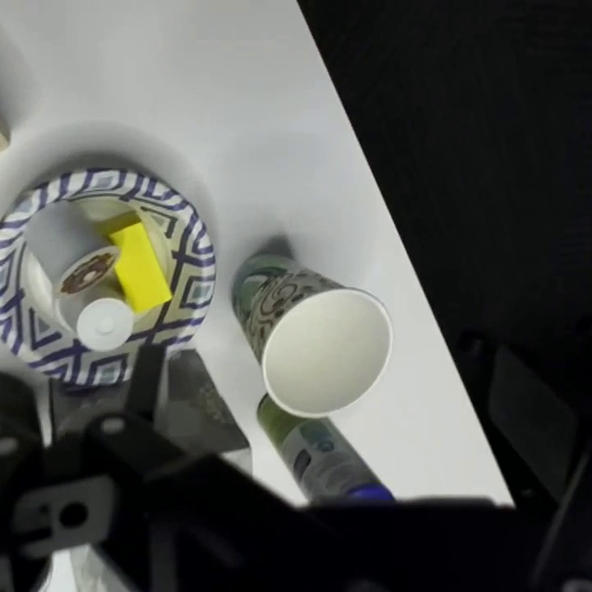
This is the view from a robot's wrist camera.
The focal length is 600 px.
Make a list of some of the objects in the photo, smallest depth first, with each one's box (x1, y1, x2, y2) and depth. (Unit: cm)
- paper cup: [24, 201, 119, 296]; 35.6 cm
- paper cup: [233, 255, 392, 418]; 40.0 cm
- yellow block: [99, 214, 173, 313]; 40.4 cm
- bottle with blue cap: [257, 395, 394, 502]; 41.4 cm

